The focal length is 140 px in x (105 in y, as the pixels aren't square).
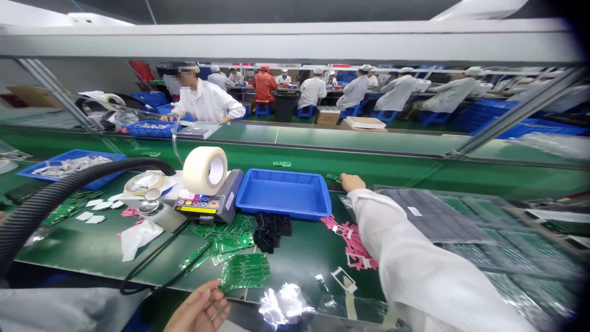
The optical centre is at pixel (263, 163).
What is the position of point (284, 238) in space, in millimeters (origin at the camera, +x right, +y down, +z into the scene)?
(53, 249, 359)

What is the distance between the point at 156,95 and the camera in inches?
136.43

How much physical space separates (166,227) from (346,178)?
562 millimetres

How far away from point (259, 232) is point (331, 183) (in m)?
0.368

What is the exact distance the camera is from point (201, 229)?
1.215 ft

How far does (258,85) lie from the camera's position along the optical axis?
120.08 inches

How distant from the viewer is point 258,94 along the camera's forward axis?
3135 mm

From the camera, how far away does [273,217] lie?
39.1 cm

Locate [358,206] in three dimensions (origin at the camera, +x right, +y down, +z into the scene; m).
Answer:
(0.243, 0.143, 0.365)

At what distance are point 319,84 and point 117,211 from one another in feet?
12.235

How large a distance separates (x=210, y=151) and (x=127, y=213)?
389mm

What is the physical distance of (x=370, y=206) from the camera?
33.8 centimetres

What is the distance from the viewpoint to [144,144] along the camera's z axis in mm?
991

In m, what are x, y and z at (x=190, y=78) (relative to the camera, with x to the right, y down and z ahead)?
(-0.506, -0.779, 0.990)

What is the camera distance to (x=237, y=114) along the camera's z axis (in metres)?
1.209

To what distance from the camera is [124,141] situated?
1066 millimetres
